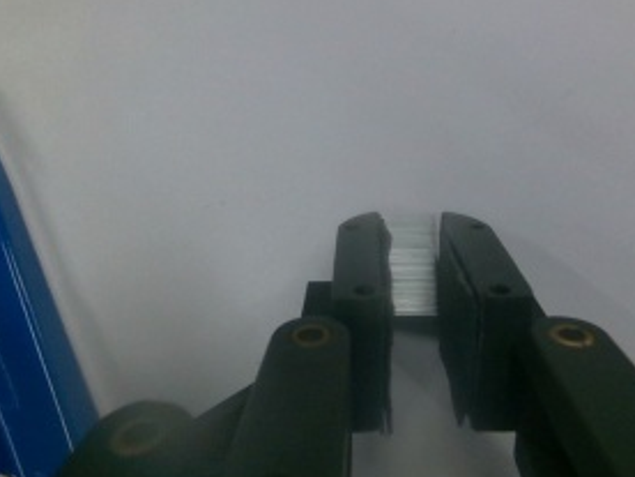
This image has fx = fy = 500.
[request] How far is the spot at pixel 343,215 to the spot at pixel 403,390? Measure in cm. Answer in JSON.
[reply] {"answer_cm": 4.3}
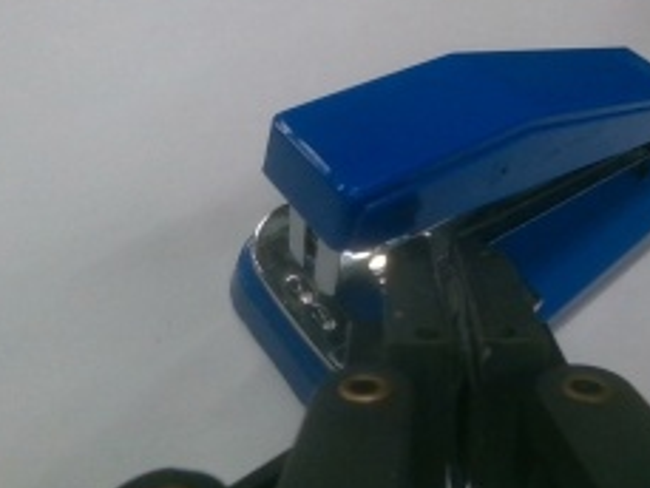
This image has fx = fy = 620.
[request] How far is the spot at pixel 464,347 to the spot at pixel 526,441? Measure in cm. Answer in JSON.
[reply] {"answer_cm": 1.4}
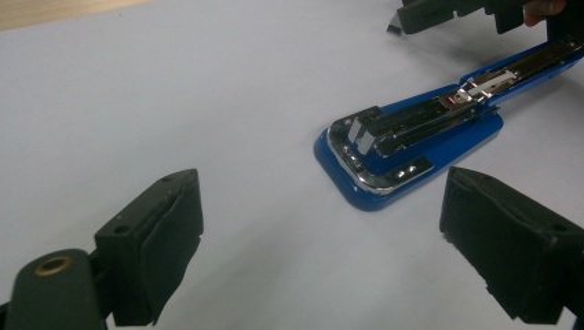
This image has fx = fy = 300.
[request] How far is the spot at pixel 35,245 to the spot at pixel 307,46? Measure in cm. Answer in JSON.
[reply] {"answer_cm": 22.0}
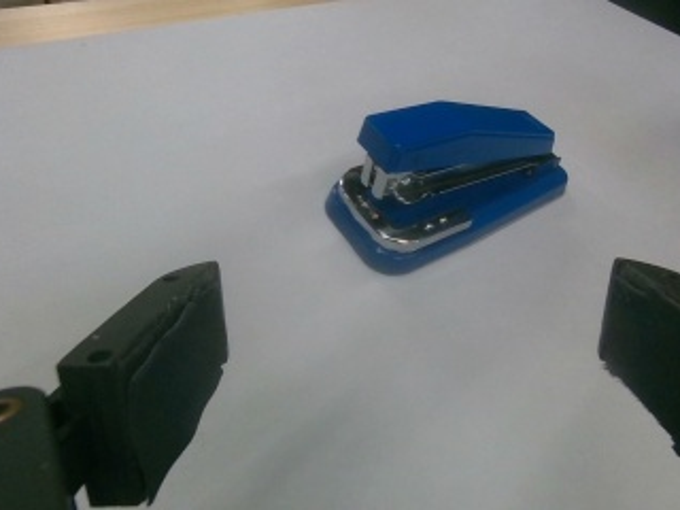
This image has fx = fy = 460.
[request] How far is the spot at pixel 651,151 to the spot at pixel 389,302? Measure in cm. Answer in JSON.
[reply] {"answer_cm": 23.3}
